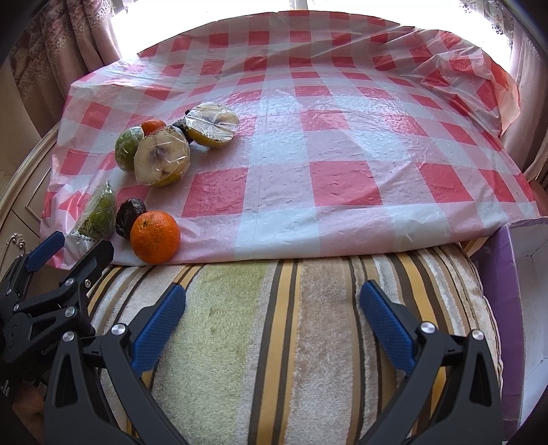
Based on this photo, what's the distance between point x=160, y=324 and point x=184, y=77? Report lengths in m. A rough figure will do. Leave out the unit. -> 0.56
Please give distance of point x=251, y=382 from point x=428, y=196. Report lengths in m. A rough figure will do. Leave out the unit. -> 0.19
Point x=428, y=196 is it farther from camera than point x=251, y=382? -> Yes
Compute the depth of point x=151, y=110 in camera coordinates. Report lengths in m. A rough figure will do. Leave out the unit. -> 0.35
Estimate the distance that separates point x=149, y=354 and point x=151, y=110. Report lengths in m. A rough figure will do. Leave out the unit. -> 0.47
How far does the camera sit from point x=138, y=245? Report lengths in m. A rough figure will do. Leave out the unit. -> 0.13
Point x=184, y=77 and point x=149, y=354: which one is nearer to the camera? -> point x=149, y=354
Tell me the distance from the camera to point x=160, y=324. Report lengths in m. A rough figure will do. Leave out the unit. -> 0.08
